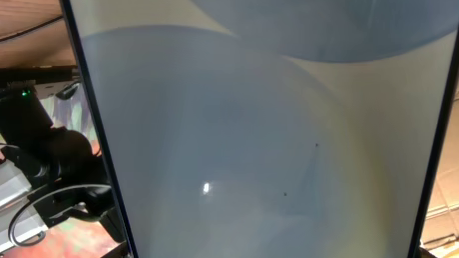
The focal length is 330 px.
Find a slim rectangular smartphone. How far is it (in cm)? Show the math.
Pixel: (268, 164)
Edge pixels: (101, 143), (442, 143)
Apparent size = 442 - 101 = 341 px
Real size ~ 7.4 cm
Distance = focal length * real size / apparent size = 330 * 7.4 / 341 = 7.2 cm
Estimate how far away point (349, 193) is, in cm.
7.4
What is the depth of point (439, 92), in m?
0.063
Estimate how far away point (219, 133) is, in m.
0.069
